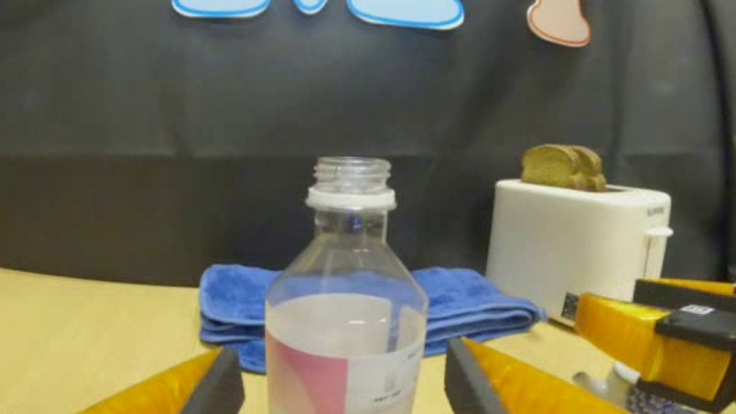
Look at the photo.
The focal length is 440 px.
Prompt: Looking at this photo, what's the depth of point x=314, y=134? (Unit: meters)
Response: I'd say 0.470 m.

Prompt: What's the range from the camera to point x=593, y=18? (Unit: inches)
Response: About 20.8 in from the camera.

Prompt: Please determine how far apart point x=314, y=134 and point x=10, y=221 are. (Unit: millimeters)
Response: approx 416 mm

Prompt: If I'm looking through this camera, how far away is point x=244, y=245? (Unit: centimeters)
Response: The camera is 47.7 cm from point x=244, y=245.

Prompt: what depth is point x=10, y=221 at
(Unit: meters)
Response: It's roughly 0.411 m from the lens.

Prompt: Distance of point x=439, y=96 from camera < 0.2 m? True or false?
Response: False.

